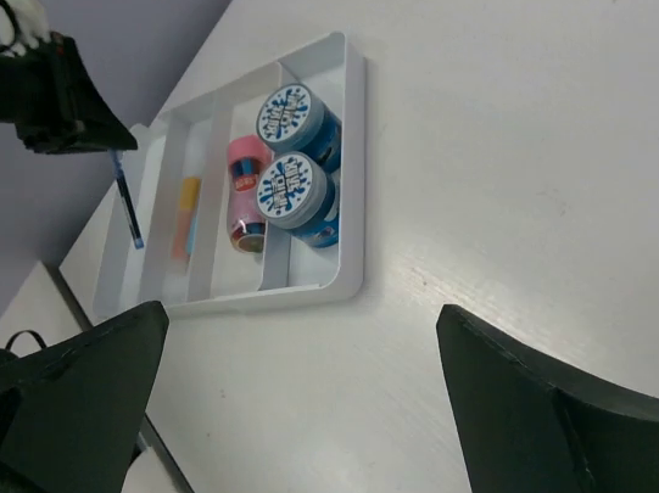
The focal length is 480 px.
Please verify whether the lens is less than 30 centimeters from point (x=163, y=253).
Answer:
no
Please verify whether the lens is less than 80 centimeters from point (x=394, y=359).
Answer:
yes
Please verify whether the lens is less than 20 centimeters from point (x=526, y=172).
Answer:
no
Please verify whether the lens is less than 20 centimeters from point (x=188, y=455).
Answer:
no
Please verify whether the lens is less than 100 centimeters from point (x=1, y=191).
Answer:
yes
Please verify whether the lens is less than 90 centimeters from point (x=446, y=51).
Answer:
yes
